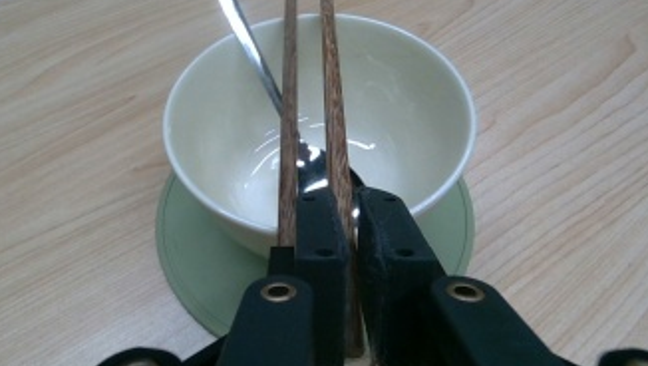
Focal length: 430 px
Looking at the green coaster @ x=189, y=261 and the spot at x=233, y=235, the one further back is the green coaster @ x=189, y=261.
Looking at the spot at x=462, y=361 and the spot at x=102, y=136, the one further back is the spot at x=102, y=136.
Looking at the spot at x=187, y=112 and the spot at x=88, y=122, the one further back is the spot at x=88, y=122.
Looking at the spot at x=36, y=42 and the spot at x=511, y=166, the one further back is the spot at x=36, y=42.
